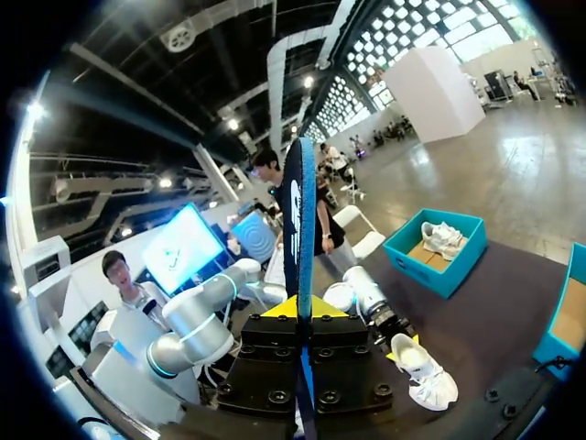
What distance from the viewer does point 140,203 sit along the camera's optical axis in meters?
4.51

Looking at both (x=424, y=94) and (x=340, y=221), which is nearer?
(x=340, y=221)

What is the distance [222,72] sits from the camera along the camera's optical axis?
3.76 meters

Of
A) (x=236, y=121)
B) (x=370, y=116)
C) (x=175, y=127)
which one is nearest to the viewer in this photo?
(x=175, y=127)

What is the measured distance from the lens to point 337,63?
5.47m

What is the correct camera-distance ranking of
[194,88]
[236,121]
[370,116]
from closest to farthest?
[194,88], [236,121], [370,116]

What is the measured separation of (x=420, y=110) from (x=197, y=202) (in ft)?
27.48

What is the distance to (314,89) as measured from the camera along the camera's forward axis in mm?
6570

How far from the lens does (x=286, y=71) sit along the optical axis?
16.134 feet

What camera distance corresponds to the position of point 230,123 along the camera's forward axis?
19.126 feet

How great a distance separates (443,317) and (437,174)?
12.022ft

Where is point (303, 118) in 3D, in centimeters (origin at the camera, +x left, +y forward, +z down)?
(10.2, 734.6, -455.0)

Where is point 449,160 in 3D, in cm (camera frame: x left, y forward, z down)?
(-313.3, 318.8, -140.9)

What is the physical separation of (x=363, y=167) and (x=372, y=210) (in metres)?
3.44

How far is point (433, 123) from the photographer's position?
4320 millimetres

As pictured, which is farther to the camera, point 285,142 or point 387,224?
point 285,142

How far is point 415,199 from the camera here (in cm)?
296.6

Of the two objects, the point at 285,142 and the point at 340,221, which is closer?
the point at 340,221

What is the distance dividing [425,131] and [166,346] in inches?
273.60

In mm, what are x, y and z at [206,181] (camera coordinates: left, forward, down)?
(3732, 6419, -1660)

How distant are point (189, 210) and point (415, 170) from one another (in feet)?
15.05

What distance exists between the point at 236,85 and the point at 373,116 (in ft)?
17.23

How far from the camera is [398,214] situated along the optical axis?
2.93 meters
